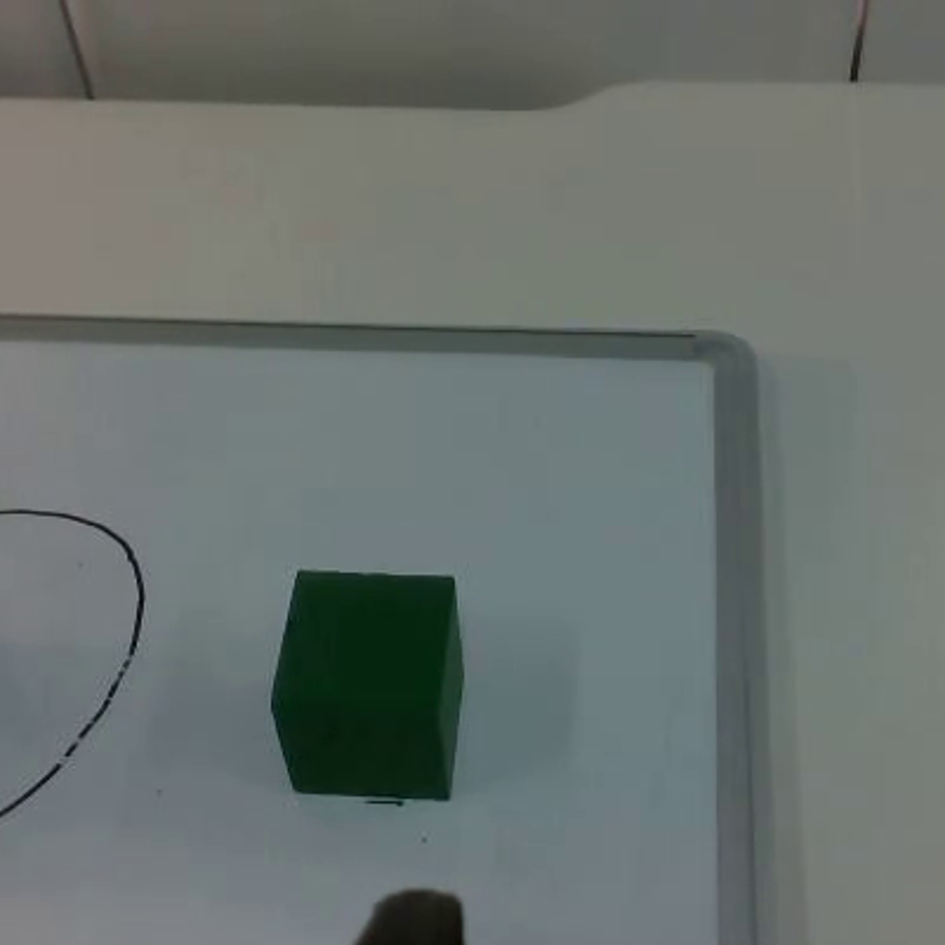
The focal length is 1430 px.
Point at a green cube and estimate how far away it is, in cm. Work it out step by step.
Position in the image: (368, 686)
Edges: (361, 795), (373, 577)
Apparent size = √((373 - 361)² + (795 - 577)²) = 218 px
Physical size ≈ 6.6 cm
Distance = focal length × physical size / apparent size = 1430 × 6.6 / 218 = 43.3 cm
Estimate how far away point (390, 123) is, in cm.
69.0
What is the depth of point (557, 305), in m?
0.593
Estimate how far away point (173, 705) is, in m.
0.460
